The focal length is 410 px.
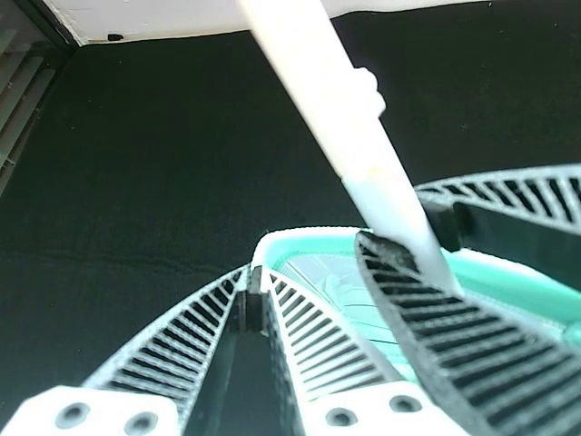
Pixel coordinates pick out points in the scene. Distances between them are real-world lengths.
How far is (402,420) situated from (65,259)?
0.483 m

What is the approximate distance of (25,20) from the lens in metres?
0.609

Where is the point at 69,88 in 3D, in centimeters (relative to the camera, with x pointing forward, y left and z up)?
(60.8, 32.6, 19.0)

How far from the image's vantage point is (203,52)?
0.560 metres

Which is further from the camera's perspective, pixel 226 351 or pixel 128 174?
pixel 128 174

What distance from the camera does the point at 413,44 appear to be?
0.483 meters

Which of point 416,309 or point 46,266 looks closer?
point 416,309

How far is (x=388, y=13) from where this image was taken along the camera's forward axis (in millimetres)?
498

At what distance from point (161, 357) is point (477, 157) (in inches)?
15.13

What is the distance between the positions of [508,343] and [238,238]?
36.0cm

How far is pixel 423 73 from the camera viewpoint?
18.36 inches

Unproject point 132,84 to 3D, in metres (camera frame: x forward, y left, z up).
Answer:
(0.582, 0.223, 0.189)

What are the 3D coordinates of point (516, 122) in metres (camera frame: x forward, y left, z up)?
(0.409, -0.225, 0.095)

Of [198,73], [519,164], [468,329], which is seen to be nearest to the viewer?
[468,329]

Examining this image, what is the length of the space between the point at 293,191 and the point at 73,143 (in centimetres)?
32.7

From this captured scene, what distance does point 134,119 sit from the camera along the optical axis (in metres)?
0.555

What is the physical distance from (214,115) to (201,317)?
443 millimetres

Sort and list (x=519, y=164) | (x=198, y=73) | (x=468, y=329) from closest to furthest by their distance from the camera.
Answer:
(x=468, y=329) < (x=519, y=164) < (x=198, y=73)

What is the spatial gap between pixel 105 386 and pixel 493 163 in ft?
1.306

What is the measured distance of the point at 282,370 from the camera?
98mm

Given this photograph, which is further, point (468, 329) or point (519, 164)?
point (519, 164)

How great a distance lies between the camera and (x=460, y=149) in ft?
1.351

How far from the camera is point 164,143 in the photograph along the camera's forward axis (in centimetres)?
52.0
